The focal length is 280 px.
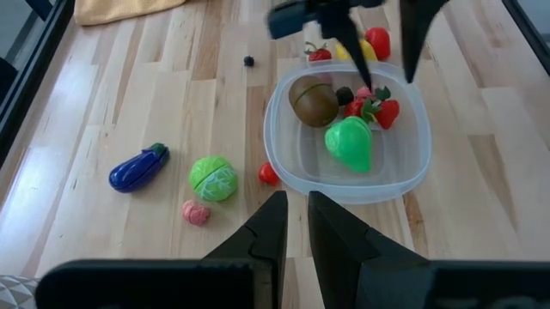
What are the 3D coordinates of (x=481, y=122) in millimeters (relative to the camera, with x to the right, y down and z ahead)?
(249, -42, 336)

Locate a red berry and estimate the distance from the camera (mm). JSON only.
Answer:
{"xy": [268, 174], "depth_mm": 314}

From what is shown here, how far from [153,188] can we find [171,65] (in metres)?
0.194

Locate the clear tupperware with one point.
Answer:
[404,176]

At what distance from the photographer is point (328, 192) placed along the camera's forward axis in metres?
0.309

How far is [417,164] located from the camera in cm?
31.7

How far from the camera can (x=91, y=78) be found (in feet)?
1.358

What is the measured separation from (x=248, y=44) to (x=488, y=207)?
372 millimetres

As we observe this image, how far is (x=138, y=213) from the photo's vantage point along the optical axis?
315 mm

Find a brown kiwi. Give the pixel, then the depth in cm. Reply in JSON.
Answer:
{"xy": [312, 100], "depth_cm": 32.4}

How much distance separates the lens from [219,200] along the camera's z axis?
0.302 meters

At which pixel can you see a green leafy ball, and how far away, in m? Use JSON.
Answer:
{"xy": [213, 178], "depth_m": 0.292}

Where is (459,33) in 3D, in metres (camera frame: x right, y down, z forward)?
(0.267, -0.182, 0.404)

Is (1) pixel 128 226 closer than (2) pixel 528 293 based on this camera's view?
No

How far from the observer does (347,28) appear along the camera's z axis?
0.225 m

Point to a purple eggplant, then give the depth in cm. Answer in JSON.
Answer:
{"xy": [137, 167], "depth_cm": 31.4}

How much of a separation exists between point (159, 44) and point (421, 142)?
1.333 ft

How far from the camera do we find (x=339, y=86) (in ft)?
1.220

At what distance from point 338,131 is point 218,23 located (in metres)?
0.292

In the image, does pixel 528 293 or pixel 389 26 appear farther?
pixel 389 26

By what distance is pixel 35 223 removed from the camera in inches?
12.48

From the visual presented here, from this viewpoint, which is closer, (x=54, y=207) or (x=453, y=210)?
(x=453, y=210)
